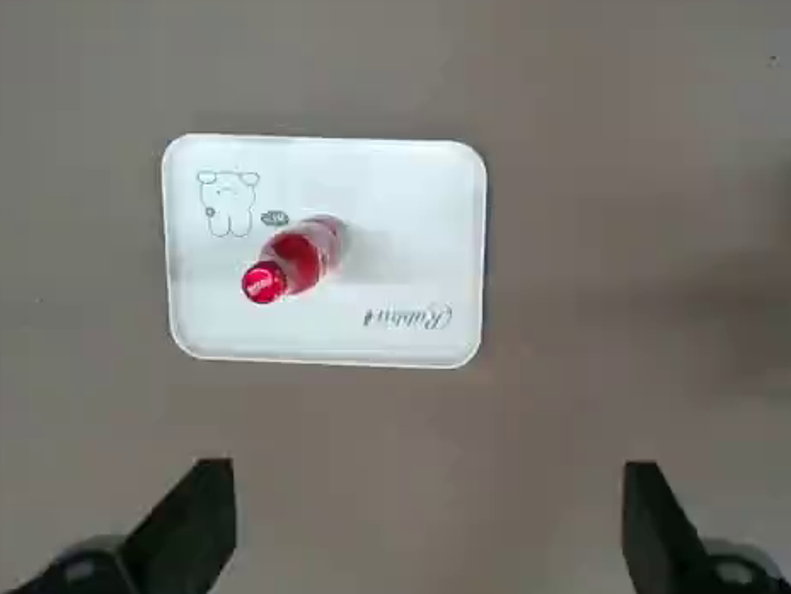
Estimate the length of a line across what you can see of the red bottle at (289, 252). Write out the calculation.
Actual size: about 5.0 cm
Endpoints: (278, 235), (312, 286)
Apparent size = sqrt((312 - 278)^2 + (286 - 235)^2) = 61 px
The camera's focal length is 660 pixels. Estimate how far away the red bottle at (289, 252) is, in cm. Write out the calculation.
Depth = focal length * actual size / apparent size = 660 * 5.0 / 61 = 54.1 cm
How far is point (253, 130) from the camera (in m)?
0.62
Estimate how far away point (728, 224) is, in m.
0.63
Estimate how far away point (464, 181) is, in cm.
62.5
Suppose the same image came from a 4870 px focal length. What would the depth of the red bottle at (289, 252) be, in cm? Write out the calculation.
Depth = focal length * actual size / apparent size = 4870 * 5.0 / 61 = 399.2 cm
